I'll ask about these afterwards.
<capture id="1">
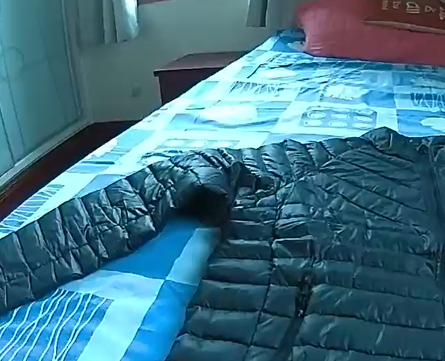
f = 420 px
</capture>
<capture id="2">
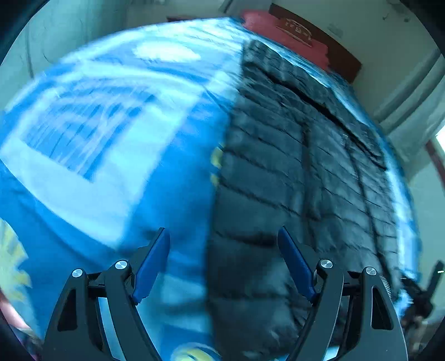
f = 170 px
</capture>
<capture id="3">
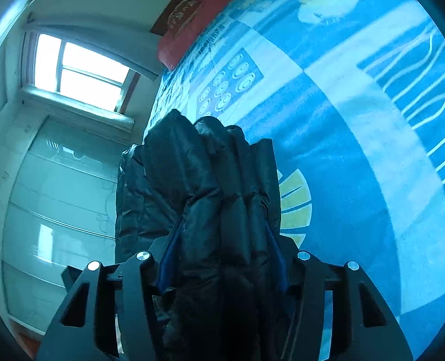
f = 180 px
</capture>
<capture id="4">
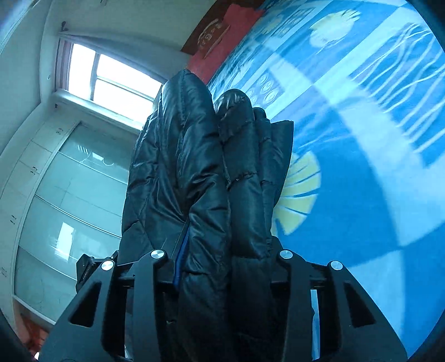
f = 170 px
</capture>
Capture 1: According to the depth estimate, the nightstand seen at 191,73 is 188.2 centimetres from the camera.
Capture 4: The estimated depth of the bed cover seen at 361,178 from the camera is 10.1 centimetres.
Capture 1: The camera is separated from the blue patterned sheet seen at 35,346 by 37.2 centimetres.
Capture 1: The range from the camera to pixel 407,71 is 119.7 centimetres.
